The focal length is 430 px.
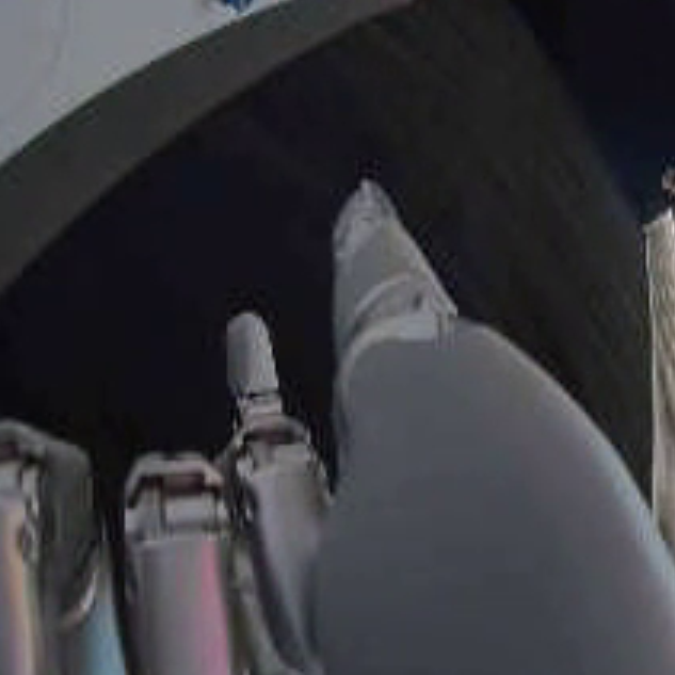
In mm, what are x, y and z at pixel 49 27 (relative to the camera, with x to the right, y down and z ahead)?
(-117, -104, 142)

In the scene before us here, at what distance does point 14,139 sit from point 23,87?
23 millimetres

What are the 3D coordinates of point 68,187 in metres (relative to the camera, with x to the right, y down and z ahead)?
(-0.172, -0.081, 0.247)

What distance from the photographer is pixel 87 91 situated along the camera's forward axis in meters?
0.193

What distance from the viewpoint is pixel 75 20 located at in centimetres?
15.3

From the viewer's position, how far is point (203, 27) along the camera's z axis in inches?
9.71

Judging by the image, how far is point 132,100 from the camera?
254mm

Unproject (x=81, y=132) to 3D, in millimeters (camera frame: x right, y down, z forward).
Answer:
(-152, -101, 227)

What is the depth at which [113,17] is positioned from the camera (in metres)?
0.173

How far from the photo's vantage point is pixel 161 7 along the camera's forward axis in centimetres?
19.9

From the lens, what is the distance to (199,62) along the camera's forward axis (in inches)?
11.63

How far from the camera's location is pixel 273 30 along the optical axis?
0.359 m

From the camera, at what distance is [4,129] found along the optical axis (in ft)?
0.507
